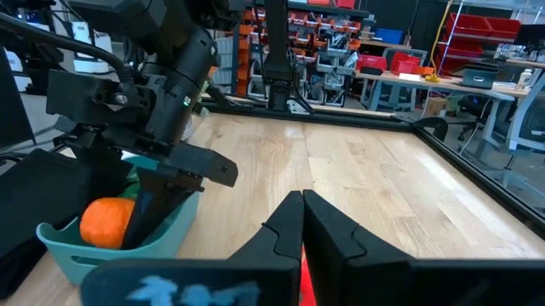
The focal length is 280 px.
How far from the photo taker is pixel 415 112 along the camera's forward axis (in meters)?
2.96

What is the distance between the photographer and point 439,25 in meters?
3.38

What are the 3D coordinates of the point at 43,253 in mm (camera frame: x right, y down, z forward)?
(-222, 96, 264)

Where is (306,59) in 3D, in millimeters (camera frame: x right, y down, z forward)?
(246, -701, 2036)

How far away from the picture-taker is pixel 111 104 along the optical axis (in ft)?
0.66

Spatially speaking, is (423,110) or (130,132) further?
(423,110)

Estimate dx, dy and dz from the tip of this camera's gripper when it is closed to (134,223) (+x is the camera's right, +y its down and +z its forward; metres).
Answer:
(-0.124, 0.038, 0.115)

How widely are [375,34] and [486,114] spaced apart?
1633 mm

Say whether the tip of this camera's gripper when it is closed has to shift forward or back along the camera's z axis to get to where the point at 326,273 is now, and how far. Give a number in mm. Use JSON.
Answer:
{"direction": "back", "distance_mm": 39}

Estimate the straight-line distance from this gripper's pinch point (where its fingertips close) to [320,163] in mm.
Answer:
397

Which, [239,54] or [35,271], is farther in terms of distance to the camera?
[239,54]

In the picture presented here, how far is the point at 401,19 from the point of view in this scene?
342.5 centimetres

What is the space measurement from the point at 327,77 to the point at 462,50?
2.53 meters

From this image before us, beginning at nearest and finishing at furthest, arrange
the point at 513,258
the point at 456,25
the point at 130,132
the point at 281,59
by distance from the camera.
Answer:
the point at 130,132
the point at 513,258
the point at 281,59
the point at 456,25

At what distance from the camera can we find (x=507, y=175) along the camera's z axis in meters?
2.04

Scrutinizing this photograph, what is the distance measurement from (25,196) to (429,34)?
13.611 feet

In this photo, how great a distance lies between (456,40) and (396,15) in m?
0.82

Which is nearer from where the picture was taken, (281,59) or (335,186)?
(335,186)

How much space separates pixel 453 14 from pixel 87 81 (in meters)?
4.23

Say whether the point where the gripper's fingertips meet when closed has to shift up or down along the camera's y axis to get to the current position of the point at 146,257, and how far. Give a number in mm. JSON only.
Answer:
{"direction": "down", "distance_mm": 61}

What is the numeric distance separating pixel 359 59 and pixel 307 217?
7.597 feet

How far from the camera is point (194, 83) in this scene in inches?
10.28

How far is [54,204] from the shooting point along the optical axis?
30.5 centimetres

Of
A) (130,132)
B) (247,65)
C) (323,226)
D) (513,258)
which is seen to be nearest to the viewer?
(323,226)

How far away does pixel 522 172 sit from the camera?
2186mm

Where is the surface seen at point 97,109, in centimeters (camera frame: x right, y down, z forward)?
(-12.9, -3.3, 20.1)

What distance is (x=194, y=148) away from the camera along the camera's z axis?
0.675 feet
